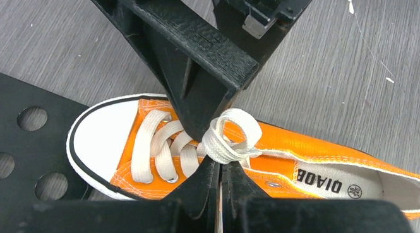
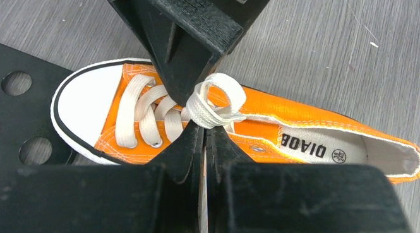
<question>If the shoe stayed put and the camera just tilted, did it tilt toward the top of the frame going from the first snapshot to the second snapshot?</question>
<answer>No</answer>
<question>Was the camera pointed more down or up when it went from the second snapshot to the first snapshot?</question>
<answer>Up</answer>
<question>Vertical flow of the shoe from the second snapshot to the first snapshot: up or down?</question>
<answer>Down</answer>
